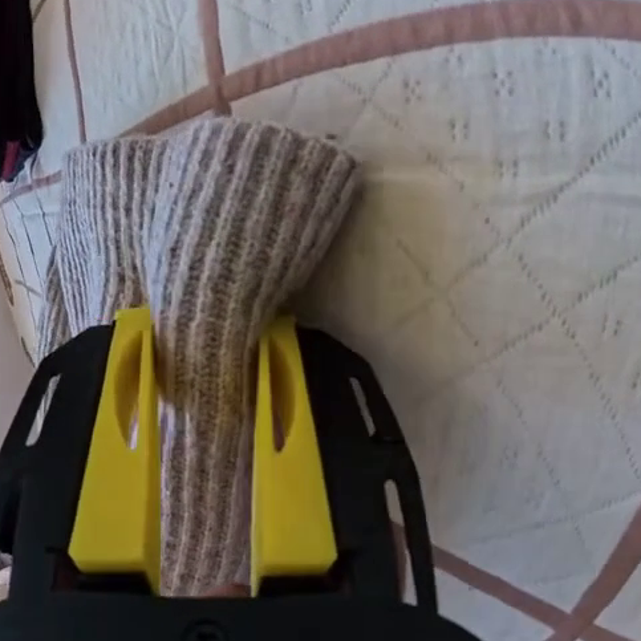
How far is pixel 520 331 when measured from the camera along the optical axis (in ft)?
0.283

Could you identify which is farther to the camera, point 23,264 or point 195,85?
point 23,264

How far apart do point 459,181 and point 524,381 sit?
0.050 m

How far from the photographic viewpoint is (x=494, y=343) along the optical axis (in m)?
0.092

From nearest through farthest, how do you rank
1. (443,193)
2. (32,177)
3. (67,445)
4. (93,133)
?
(67,445), (443,193), (93,133), (32,177)

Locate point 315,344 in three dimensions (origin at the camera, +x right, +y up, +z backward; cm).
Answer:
(-0.1, -0.7, -10.6)

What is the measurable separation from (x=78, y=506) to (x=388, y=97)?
120 millimetres

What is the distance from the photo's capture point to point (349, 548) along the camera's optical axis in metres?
0.062

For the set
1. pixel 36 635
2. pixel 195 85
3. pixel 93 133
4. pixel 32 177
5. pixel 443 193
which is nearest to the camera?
pixel 36 635

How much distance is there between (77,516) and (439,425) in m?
0.098

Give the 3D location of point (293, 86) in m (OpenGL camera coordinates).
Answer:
(-0.004, 0.074, -0.108)

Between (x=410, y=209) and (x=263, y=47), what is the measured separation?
76mm

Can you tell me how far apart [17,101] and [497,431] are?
464mm

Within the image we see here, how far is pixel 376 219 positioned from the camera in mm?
106

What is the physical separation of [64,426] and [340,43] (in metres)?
0.125

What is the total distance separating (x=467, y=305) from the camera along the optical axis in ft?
0.309

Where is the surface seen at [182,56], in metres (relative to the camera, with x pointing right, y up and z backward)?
(-0.051, 0.117, -0.134)

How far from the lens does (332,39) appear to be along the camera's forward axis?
95 millimetres

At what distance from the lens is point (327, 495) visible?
7.0cm

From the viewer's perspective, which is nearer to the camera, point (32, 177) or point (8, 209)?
point (32, 177)

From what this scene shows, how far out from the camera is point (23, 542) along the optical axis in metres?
0.044

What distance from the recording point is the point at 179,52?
0.134m

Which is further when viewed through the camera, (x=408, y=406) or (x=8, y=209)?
(x=8, y=209)
